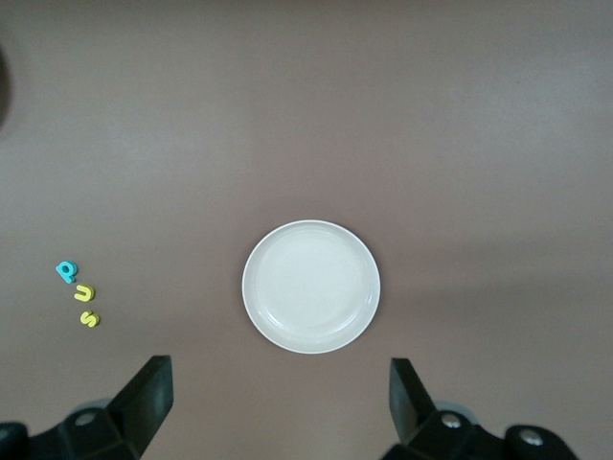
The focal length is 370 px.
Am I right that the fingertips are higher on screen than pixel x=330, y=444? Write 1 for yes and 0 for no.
1
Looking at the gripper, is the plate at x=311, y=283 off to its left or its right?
Right
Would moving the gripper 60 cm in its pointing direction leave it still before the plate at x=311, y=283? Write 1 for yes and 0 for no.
0
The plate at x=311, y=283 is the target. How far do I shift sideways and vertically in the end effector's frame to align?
1.9 cm to the right, then 6.1 cm down
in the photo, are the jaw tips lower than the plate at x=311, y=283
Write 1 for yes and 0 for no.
1
